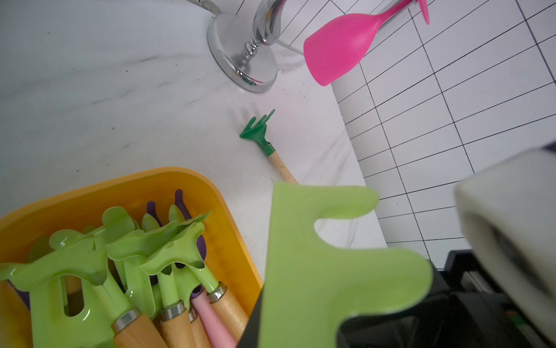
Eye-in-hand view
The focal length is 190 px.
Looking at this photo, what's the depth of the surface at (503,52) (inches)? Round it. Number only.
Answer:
17
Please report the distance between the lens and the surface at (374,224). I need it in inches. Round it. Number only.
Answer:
25
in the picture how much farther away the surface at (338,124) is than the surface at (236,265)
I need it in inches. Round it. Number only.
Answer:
16
